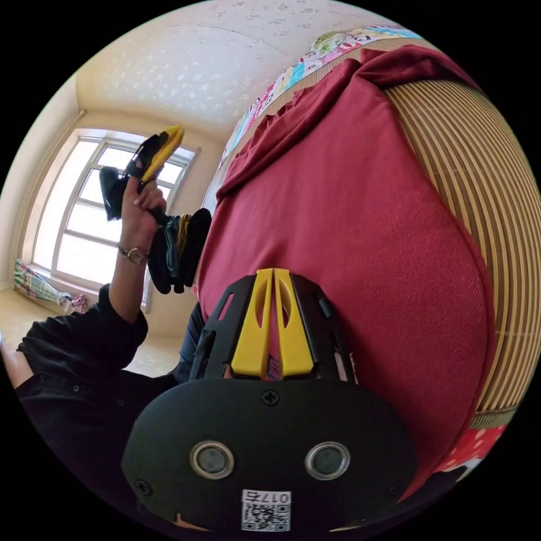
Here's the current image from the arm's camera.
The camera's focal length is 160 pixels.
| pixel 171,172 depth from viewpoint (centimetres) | 143 |
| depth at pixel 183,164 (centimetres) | 146 |
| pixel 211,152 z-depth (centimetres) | 140 |
